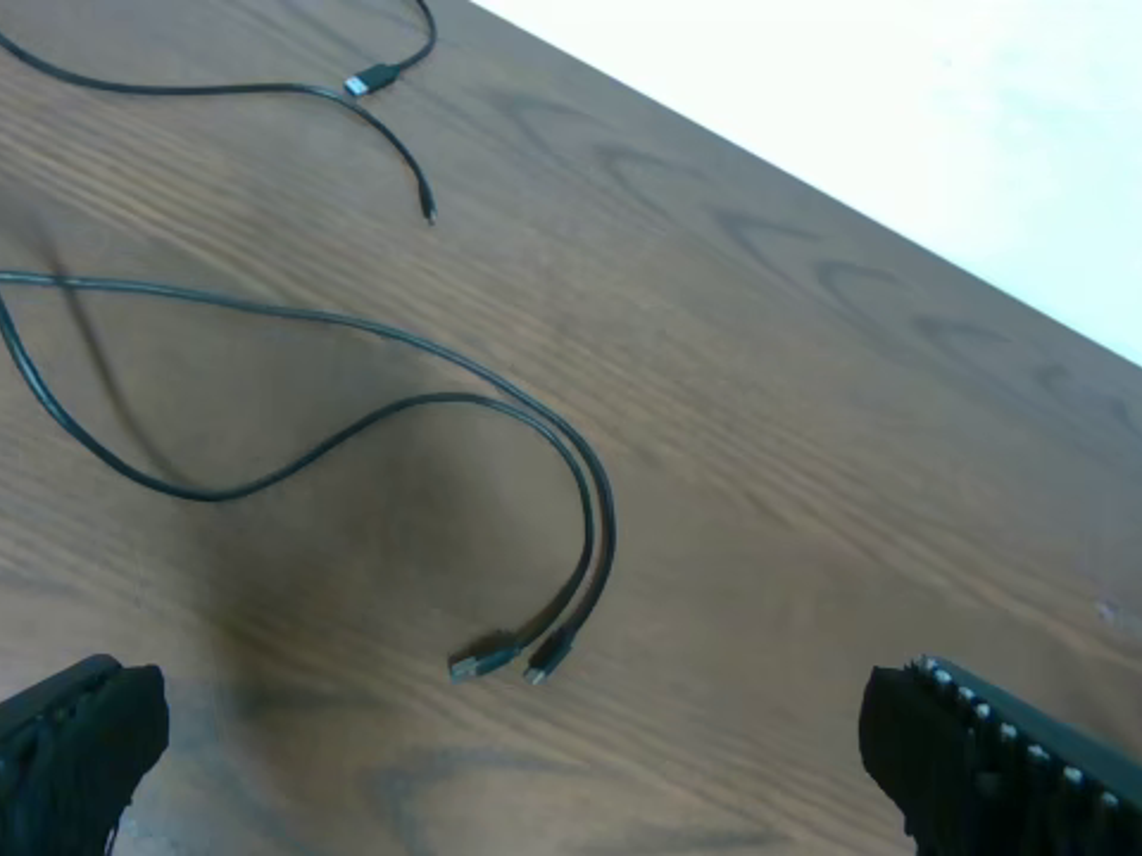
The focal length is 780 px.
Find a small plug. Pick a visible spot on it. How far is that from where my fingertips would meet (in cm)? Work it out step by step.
Where the fingertips would meet: pixel (511, 702), depth: about 9.5 cm
Small plug: pixel (496, 650), depth: about 38.3 cm
Forward = object depth - fingertip depth = 38.3 - 9.5 = 28.8 cm
Right of the fingertips: about -1.1 cm
Down from the fingertips: about 7.6 cm
Distance = sqrt(forward^2 + right^2 + down^2) = sqrt(28.8^2 + (-1.1)^2 + 7.6^2) = 29.8 cm
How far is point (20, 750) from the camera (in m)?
0.073
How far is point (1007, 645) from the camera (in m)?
0.517
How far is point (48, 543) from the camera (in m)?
0.332
